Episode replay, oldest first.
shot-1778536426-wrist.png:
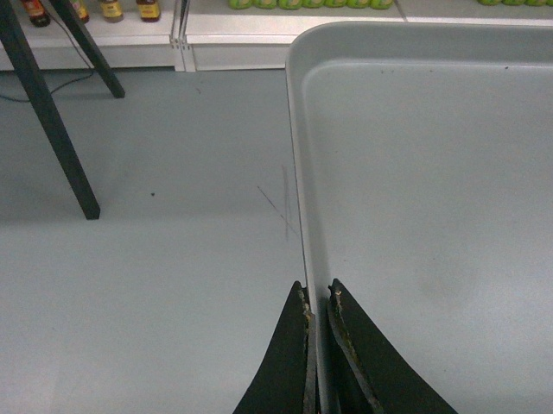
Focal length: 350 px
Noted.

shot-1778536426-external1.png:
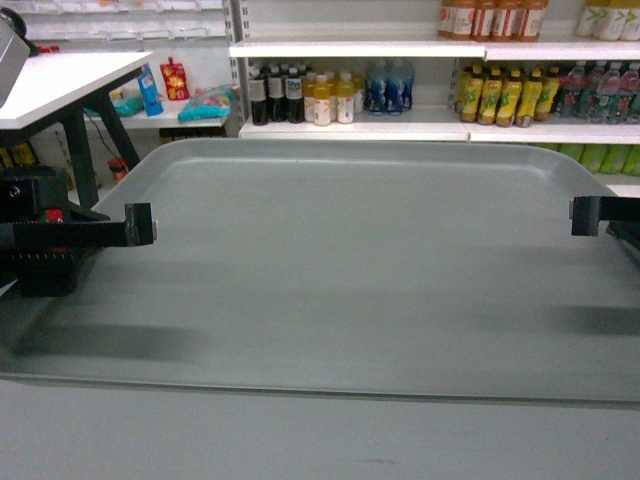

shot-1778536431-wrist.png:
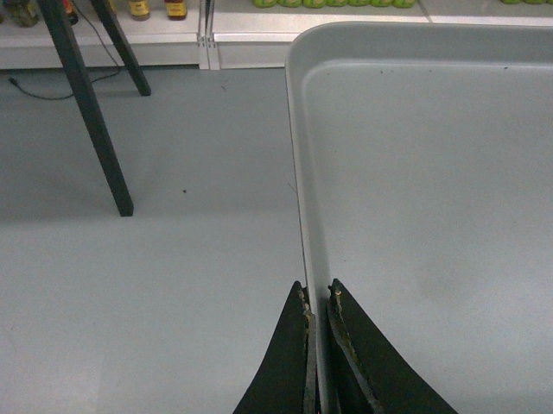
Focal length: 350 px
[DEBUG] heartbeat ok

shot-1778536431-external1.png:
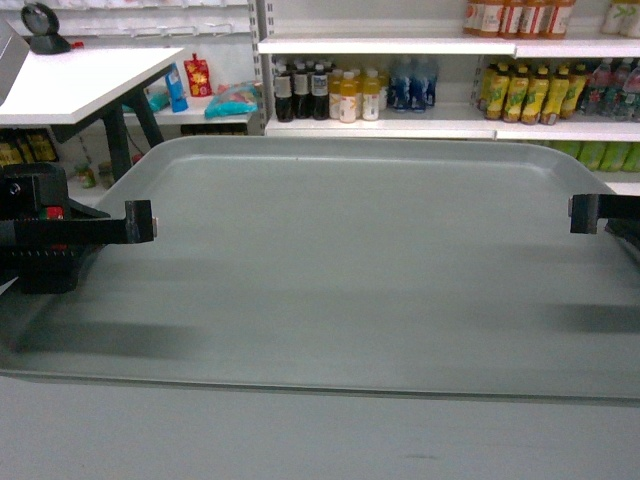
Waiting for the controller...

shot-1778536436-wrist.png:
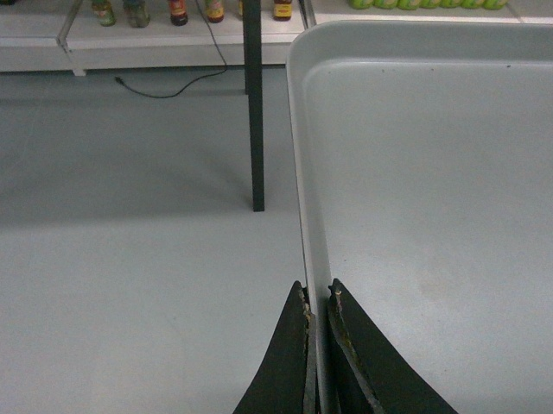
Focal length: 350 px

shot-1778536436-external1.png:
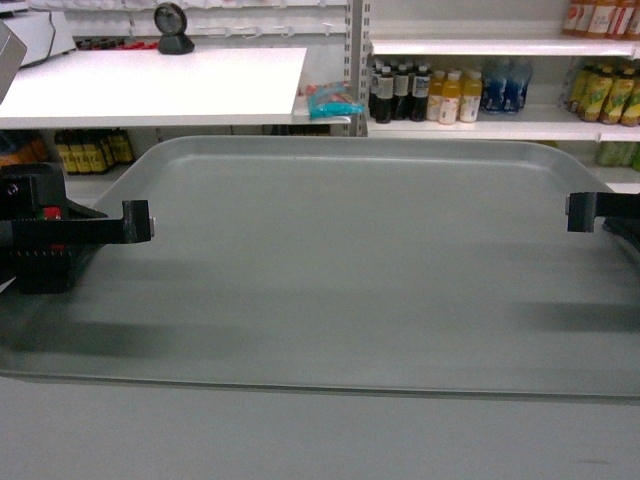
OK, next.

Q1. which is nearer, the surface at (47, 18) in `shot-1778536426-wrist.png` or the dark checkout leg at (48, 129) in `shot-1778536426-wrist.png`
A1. The dark checkout leg at (48, 129) in `shot-1778536426-wrist.png`

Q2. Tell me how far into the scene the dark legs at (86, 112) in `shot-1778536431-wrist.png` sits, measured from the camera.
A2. 85.8 centimeters

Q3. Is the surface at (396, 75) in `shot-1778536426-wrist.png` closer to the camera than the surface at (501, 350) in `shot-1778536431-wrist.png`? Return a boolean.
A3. False

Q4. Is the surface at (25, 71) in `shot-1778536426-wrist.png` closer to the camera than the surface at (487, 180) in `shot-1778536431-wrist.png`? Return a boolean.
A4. False

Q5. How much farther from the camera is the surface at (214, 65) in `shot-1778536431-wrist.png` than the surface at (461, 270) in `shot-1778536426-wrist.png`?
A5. 135.2 centimeters

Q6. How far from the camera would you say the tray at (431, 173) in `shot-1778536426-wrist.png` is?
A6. 13.4 centimeters

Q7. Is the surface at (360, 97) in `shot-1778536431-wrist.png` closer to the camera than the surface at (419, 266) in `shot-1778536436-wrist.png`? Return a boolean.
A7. False

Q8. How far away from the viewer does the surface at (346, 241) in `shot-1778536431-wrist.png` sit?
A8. 11.6 centimeters

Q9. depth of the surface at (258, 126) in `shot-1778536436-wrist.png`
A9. 92.4 centimeters

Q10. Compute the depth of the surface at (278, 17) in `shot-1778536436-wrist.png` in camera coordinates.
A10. 138.1 centimeters

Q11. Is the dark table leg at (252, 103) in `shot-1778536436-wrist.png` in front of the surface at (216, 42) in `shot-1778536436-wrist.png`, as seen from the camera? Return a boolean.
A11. True

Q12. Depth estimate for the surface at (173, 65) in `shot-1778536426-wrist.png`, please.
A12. 144.3 centimeters

